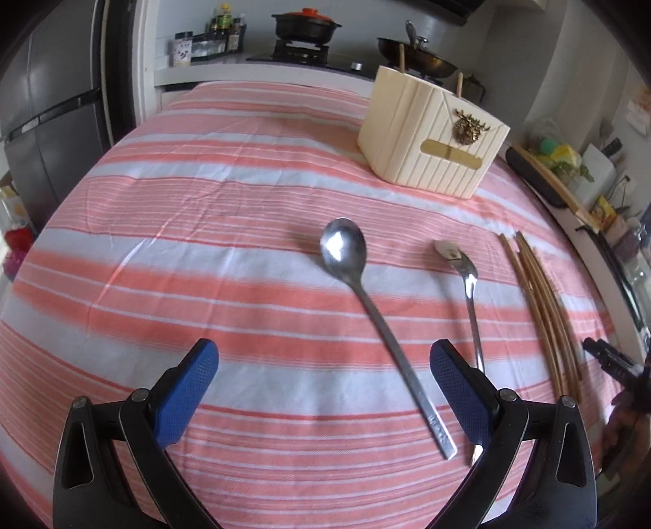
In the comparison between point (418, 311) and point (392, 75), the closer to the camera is point (418, 311).
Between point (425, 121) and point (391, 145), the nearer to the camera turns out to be point (425, 121).
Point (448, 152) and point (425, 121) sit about 5.4cm from each other.
